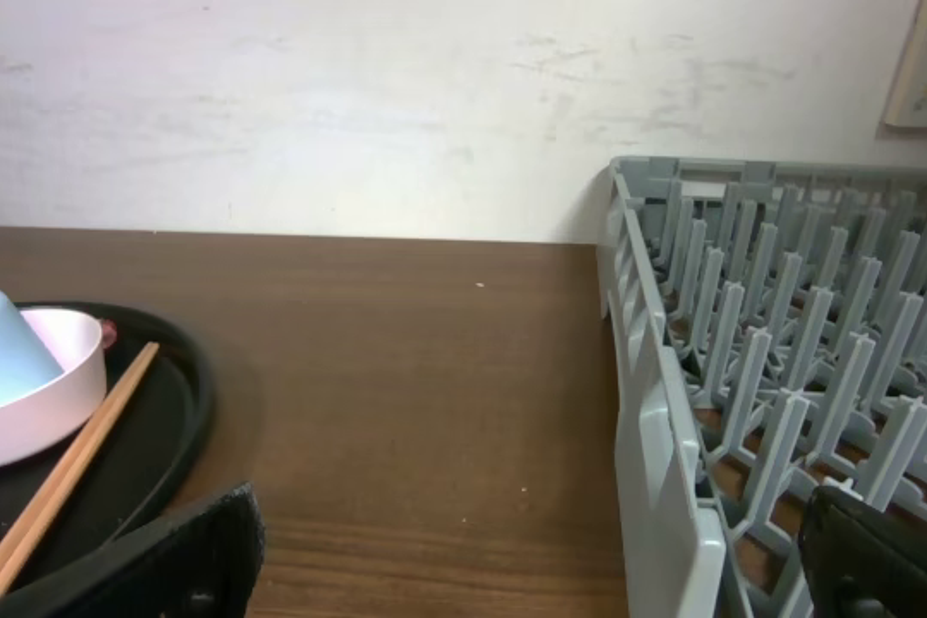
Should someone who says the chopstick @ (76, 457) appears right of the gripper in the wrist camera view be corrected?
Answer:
Yes
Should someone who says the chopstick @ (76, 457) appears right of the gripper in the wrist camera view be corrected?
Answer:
Yes
